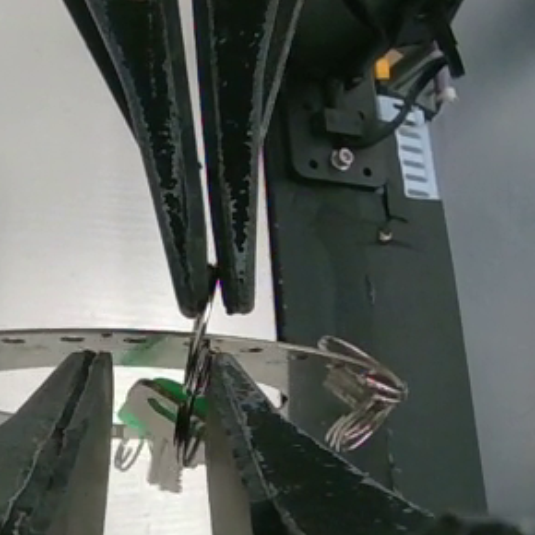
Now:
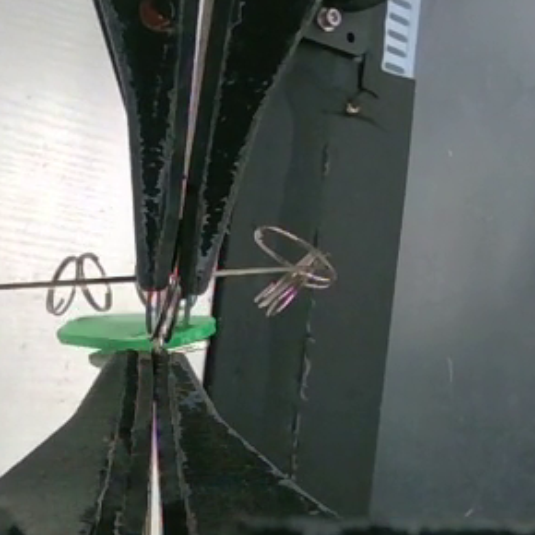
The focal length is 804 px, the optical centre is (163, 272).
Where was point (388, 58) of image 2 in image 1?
[409, 185]
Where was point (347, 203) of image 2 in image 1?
[402, 327]
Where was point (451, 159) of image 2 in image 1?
[498, 268]
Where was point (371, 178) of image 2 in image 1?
[421, 298]
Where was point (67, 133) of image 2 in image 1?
[112, 302]
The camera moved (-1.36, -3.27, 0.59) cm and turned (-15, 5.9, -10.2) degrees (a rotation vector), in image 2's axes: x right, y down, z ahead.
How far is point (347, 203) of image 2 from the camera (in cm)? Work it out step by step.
Same point in image 1: (402, 327)
Lens distortion: small
Without the rotation = (402, 327) rotated by (15, -5.9, 10.2) degrees = (322, 151)
Parallax in y = 151 − 203 = -52 px
Pixels from centre = 151 − 272 = -121 px
Depth = (focal length × move down − pixels from centre × move ahead) ÷ parallax = (804 × (-3.27) − (-121) × 0.59) ÷ (-52) = (-2629.08 − (-71.39)) ÷ (-52) = -2557.69 ÷ (-52) = 49.2 cm
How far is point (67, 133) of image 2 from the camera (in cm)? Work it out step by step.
Same point in image 1: (112, 302)
Lens distortion: small
Without the rotation = (112, 302) rotated by (15, -5.9, 10.2) degrees = (40, 71)
Parallax in y = 71 − 133 = -62 px
Pixels from centre = 71 − 272 = -201 px
Depth = (focal length × move down − pixels from centre × move ahead) ÷ parallax = (804 × (-3.27) − (-201) × 0.59) ÷ (-62) = (-2629.08 − (-118.59)) ÷ (-62) = -2510.49 ÷ (-62) = 40.5 cm
